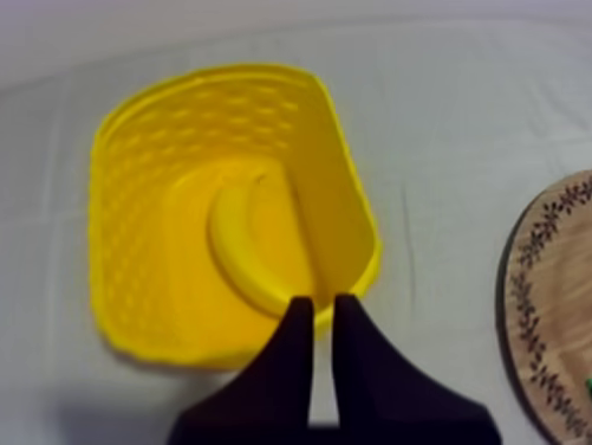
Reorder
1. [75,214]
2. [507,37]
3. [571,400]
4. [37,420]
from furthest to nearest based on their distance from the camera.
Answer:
[507,37] → [75,214] → [37,420] → [571,400]

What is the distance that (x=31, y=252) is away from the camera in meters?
0.426

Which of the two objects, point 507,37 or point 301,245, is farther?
point 507,37

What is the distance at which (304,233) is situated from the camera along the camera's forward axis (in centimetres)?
41.3

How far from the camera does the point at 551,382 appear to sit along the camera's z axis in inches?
12.80

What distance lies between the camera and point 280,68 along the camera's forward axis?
1.160 ft

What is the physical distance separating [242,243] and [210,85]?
13.9 cm

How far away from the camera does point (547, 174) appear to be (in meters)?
0.430

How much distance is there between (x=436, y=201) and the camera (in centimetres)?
42.4

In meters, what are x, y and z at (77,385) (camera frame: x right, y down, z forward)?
(-0.200, 0.146, 0.362)

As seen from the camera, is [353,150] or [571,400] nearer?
[571,400]

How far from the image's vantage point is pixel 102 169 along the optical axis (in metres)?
0.336

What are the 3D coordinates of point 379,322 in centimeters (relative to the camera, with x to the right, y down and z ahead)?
(7.1, 8.4, 37.6)

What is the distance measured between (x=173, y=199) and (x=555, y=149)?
410 millimetres

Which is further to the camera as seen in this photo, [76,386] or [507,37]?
[507,37]

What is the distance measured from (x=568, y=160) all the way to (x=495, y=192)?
0.360 ft

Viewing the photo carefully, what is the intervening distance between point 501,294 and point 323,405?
7.30 inches

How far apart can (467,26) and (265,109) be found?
0.324m

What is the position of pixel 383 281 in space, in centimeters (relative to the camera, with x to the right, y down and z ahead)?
(7.6, 5.1, 39.2)

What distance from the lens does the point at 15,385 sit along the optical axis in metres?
0.363

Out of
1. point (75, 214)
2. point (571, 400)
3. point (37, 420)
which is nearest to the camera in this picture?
point (571, 400)

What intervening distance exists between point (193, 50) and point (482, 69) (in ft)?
1.174

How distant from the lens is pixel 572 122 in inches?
18.08
